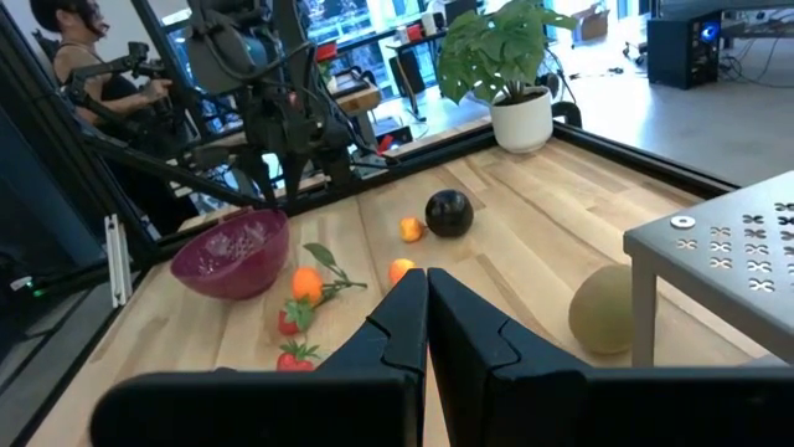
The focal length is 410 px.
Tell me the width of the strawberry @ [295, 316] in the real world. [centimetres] approximately 3.5 cm
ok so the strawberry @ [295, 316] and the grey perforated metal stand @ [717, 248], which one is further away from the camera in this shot the strawberry
